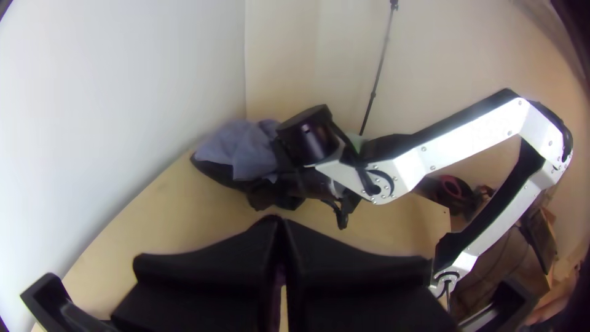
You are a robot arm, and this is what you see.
Which of the two, the surface at column 109, row 183 or the surface at column 170, row 244, is further from the camera? The surface at column 109, row 183.
Need to know the nearer one: the surface at column 201, row 243 or the surface at column 153, row 57. The surface at column 201, row 243.
Is it the surface at column 388, row 224 or the surface at column 369, row 50 that's closer to the camera? The surface at column 388, row 224.
How far back from the lens is the surface at column 356, row 59? [millimetres] 1212 millimeters.
